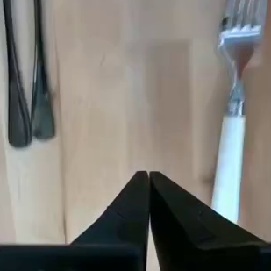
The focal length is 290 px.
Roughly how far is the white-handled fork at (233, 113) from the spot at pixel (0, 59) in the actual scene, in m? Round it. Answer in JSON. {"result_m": 0.16}
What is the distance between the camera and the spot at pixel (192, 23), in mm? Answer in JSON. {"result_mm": 182}
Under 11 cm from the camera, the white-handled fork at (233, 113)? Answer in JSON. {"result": false}
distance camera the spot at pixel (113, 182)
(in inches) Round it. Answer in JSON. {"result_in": 8}
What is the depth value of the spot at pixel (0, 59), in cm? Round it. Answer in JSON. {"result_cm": 20}
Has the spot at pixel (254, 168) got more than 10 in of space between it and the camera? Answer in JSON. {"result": false}
